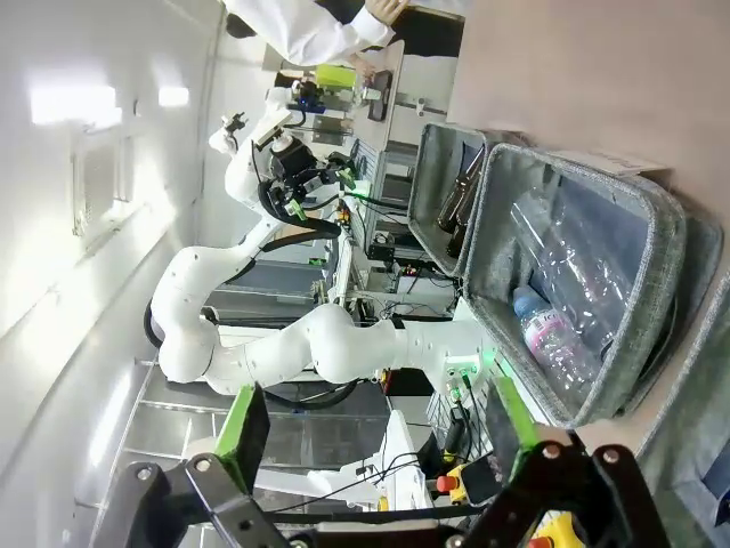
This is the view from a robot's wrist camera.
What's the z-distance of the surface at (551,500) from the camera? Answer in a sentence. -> The depth of the surface at (551,500) is 8.4 cm.
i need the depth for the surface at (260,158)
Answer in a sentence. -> Along the camera's viewing axis, the surface at (260,158) is 70.0 cm out.
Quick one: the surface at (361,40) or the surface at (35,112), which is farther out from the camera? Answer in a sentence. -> Between the surface at (35,112) and the surface at (361,40), the greater distance from the camera belongs to the surface at (35,112).
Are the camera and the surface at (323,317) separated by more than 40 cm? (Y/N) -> Y
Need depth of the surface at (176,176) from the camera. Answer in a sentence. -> Relative to the camera, the surface at (176,176) sits at a depth of 406.1 cm.
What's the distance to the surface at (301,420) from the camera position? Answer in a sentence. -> From the viewpoint of this photo, the surface at (301,420) is 356.4 cm away.
